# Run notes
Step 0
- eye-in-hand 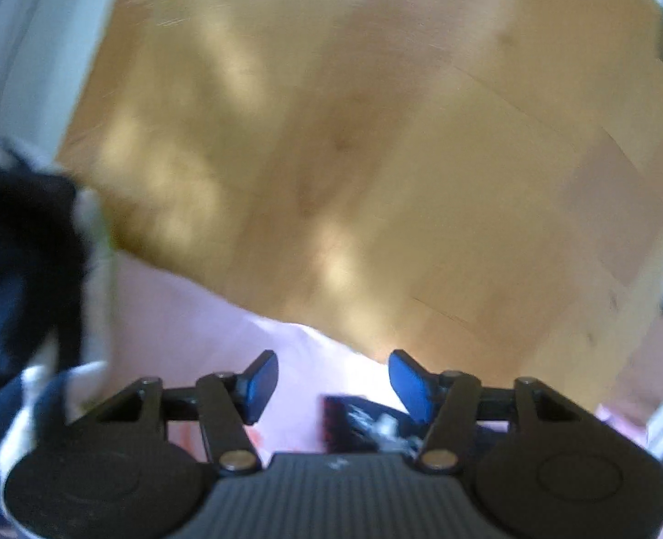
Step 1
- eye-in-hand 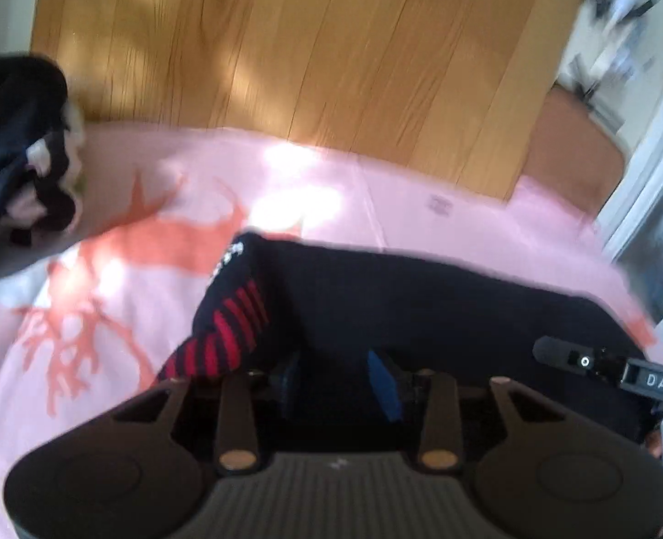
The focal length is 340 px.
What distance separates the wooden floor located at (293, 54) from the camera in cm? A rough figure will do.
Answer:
~36 centimeters
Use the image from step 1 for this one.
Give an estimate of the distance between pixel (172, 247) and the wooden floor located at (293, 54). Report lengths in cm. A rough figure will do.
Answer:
~29 centimeters
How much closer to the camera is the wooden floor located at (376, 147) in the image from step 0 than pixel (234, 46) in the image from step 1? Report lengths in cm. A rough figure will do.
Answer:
6 centimeters
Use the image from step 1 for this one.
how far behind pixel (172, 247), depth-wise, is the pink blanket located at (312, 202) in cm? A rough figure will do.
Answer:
~12 centimeters
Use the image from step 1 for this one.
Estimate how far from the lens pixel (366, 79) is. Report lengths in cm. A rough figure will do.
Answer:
~40 centimeters
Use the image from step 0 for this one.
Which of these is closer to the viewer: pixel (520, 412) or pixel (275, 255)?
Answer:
pixel (520, 412)
